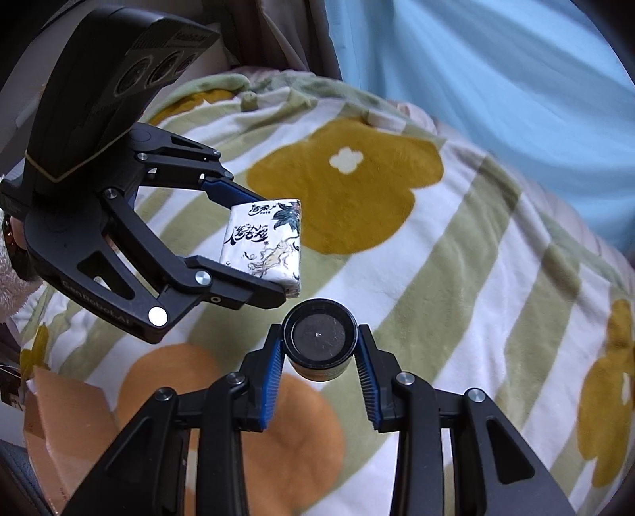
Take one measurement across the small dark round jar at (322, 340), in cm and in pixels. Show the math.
Real size: about 3.3 cm
Opposite edges: (283, 340), (356, 340)
Size in the image = 356 - 283 = 73 px
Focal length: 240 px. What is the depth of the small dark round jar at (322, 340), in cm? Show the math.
Distance = focal length * real size / size in the image = 240 * 3.3 / 73 = 10.8 cm
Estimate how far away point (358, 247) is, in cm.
25.3
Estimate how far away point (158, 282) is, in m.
0.09
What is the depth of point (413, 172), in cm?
28.6
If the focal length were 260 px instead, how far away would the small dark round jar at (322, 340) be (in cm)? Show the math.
Distance = focal length * real size / size in the image = 260 * 3.3 / 73 = 11.8 cm
